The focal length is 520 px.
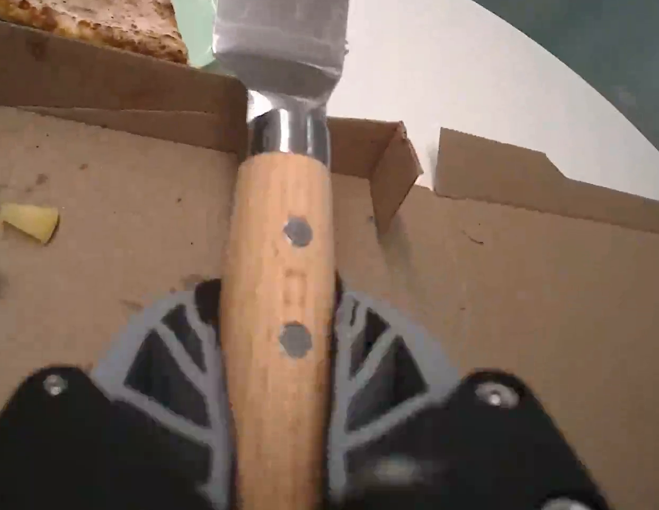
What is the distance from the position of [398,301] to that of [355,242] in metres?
0.036

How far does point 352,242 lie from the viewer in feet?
0.886

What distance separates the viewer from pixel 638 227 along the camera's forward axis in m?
0.441

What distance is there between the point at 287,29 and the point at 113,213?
0.114 m

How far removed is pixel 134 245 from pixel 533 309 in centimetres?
23.2

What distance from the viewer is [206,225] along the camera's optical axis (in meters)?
0.229

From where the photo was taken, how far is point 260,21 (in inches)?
5.64

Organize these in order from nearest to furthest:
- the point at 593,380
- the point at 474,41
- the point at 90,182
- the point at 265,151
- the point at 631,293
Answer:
1. the point at 265,151
2. the point at 90,182
3. the point at 593,380
4. the point at 631,293
5. the point at 474,41

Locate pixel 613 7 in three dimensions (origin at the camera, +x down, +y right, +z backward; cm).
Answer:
(-37.7, 46.1, -75.8)

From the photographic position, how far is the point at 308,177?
11.0 centimetres

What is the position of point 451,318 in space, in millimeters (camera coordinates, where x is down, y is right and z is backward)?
(34, 63, -281)

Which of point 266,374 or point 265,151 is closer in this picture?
point 266,374

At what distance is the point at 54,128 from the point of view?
209 millimetres

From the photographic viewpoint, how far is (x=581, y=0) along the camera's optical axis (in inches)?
31.67

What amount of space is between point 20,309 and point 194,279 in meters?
0.068

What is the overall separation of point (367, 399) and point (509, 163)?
1.007 feet

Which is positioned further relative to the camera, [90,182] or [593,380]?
[593,380]

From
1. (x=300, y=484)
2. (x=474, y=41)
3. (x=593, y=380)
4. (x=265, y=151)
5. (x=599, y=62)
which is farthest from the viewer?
(x=599, y=62)

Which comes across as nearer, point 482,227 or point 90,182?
point 90,182

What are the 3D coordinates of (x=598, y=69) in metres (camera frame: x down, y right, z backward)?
(-0.284, 0.438, -0.792)

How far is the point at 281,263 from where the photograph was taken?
97 millimetres

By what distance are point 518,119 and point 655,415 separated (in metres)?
0.243

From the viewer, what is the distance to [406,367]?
8.8 cm
